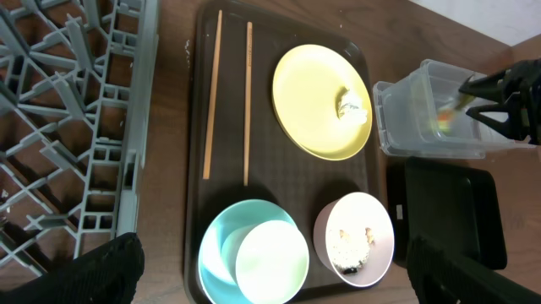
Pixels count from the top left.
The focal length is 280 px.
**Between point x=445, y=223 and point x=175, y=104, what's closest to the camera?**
point x=175, y=104

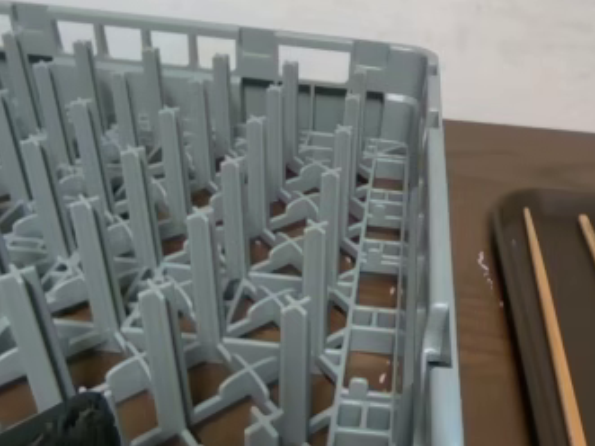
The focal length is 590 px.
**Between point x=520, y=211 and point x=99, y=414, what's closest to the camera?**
point x=99, y=414

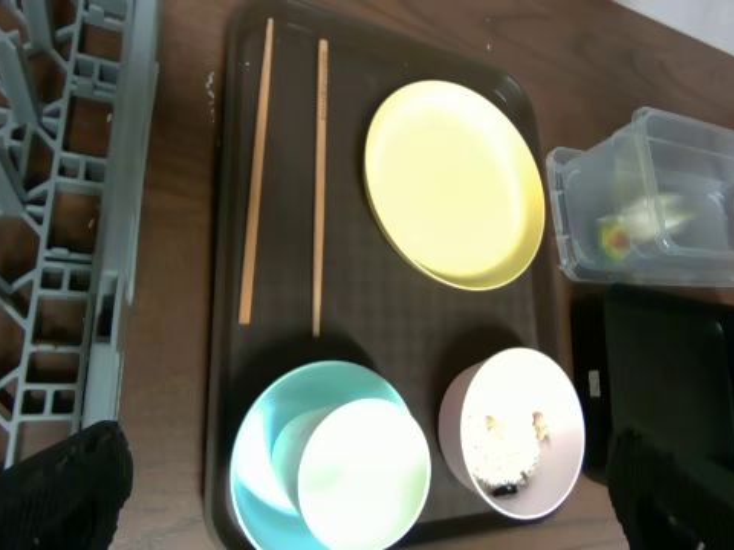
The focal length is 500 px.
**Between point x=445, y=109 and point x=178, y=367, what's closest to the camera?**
point x=178, y=367

